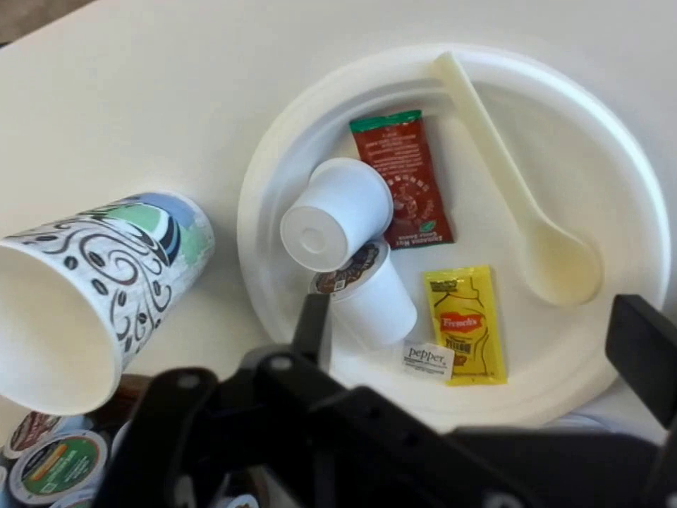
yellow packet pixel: column 467, row 322
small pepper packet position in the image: column 427, row 360
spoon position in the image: column 508, row 176
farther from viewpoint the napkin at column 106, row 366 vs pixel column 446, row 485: Not in the image.
